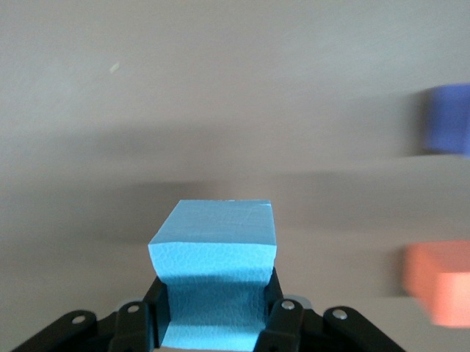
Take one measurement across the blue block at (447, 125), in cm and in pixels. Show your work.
Actual size ≈ 6.0 cm
Edge pixels: (447, 86), (447, 152)
Size in the image = 152 − 86 = 66 px
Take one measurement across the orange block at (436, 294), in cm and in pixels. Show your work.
Actual size ≈ 8.4 cm
Edge pixels: (436, 242), (436, 323)
Size in the image = 323 − 242 = 81 px
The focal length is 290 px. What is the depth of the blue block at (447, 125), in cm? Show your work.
Depth = focal length × actual size / size in the image = 290 × 6.0 / 66 = 26.4 cm
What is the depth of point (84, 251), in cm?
33.8
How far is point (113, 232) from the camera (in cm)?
32.9
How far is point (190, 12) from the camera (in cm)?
26.3
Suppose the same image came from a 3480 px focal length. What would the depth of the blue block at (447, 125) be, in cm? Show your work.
Depth = focal length × actual size / size in the image = 3480 × 6.0 / 66 = 316.4 cm
